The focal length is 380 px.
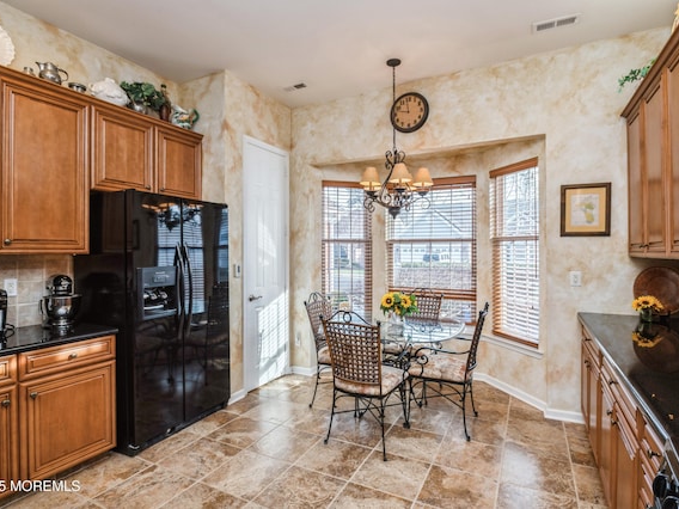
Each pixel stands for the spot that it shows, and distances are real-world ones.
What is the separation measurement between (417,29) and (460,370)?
271 centimetres

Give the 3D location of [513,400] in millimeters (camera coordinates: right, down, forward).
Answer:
(1665, 1401, 3624)

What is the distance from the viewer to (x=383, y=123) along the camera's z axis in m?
4.02

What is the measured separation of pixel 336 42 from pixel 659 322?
3.20 m

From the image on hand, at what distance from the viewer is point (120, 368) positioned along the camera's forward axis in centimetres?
275

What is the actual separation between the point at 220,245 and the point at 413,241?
2.34m

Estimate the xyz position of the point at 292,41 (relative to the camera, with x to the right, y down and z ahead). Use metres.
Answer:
(-0.38, -1.74, 3.12)

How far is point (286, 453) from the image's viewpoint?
2772 mm

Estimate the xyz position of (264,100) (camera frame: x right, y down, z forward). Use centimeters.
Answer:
(-81, -167, 417)

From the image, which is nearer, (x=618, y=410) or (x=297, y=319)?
(x=618, y=410)

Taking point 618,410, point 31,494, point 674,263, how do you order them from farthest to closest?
point 674,263
point 31,494
point 618,410

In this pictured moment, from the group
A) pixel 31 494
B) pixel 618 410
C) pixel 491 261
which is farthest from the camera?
pixel 491 261

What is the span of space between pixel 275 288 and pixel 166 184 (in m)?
1.56

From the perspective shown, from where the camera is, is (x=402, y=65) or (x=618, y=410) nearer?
(x=618, y=410)

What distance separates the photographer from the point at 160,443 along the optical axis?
9.56 ft

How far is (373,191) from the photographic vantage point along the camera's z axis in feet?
10.6

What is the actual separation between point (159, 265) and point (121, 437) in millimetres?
1248

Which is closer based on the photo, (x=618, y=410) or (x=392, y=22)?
(x=618, y=410)

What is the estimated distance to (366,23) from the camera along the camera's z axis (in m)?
2.85

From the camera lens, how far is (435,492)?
7.54ft

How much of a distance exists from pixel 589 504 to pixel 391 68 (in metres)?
3.60

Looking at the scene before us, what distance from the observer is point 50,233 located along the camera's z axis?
103 inches

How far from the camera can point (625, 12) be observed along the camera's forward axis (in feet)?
8.80
